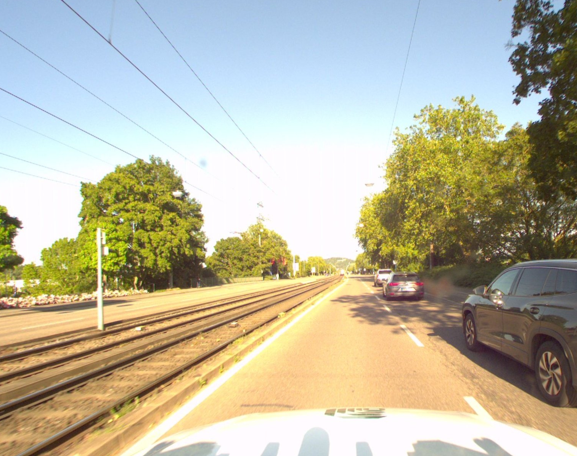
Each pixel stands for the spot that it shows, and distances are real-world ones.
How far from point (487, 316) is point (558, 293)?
1.85 m

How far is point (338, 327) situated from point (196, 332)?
164 inches

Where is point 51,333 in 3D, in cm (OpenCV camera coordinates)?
(-766, 352, 1346)

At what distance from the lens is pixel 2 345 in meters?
10.4

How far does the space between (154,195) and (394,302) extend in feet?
118

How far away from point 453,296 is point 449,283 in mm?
13391

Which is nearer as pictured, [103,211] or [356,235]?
[103,211]

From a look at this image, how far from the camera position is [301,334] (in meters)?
8.75

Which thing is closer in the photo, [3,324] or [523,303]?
[523,303]

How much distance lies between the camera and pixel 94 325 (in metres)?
15.0

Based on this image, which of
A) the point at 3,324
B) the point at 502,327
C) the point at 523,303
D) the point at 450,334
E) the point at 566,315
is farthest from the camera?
the point at 3,324

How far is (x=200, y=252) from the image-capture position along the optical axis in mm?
47345

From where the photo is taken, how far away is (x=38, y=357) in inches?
374

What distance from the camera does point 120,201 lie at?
1769 inches

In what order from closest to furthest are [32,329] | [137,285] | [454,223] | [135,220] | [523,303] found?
[523,303] < [32,329] < [454,223] < [135,220] < [137,285]

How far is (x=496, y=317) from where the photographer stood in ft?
16.5

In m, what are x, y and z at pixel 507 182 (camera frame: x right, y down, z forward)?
(15.64, -3.31, 24.59)

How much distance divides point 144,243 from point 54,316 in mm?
31932

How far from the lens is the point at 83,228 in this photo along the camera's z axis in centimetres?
4391

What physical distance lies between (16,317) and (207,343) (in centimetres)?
1726

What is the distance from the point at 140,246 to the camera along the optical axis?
4984 cm

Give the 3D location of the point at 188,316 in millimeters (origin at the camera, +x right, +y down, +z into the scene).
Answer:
(-4322, 3956, 17197)
